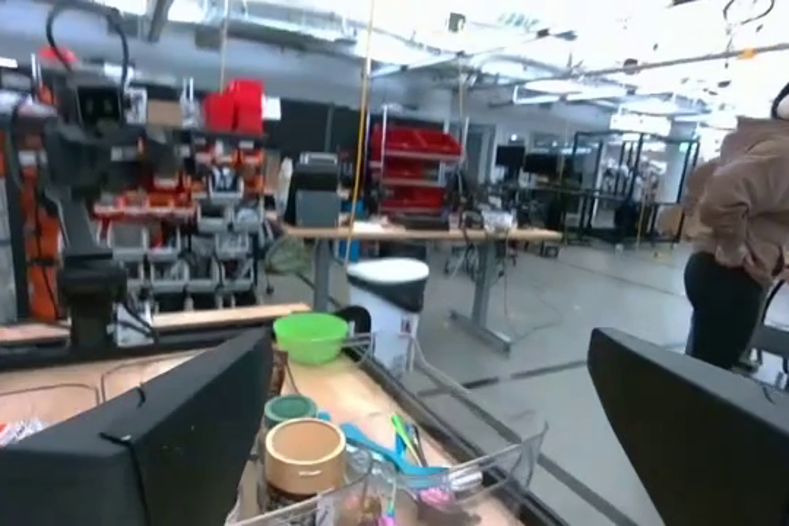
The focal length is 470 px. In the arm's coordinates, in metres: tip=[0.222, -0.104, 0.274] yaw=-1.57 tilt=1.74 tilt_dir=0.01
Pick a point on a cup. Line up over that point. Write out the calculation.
Cup: pixel (303, 453)
Spot straight below the gripper: below the picture
Error right in the picture ≈ -0.057 m
Error up in the picture ≈ 0.201 m
Picture right, in the arm's axes = (cos(yaw), sin(yaw)) = (cos(-1.57), sin(-1.57)) = (0.001, -1.000)
Picture up, in the arm's axes = (-sin(yaw), cos(yaw)) = (1.000, 0.001)
Move = error right × picture right + error up × picture up = -0.057 × (0.001, -1.000) + 0.201 × (1.000, 0.001) = (0.201, 0.057) m
New position = tip + move = (0.222, -0.104) + (0.201, 0.057) = (0.423, -0.047) m
Length of the move = √(0.201² + 0.057²) = 0.209 m
Lined up to begin with (within 0.02 m)? 0.209 ≥ 0.02, so no
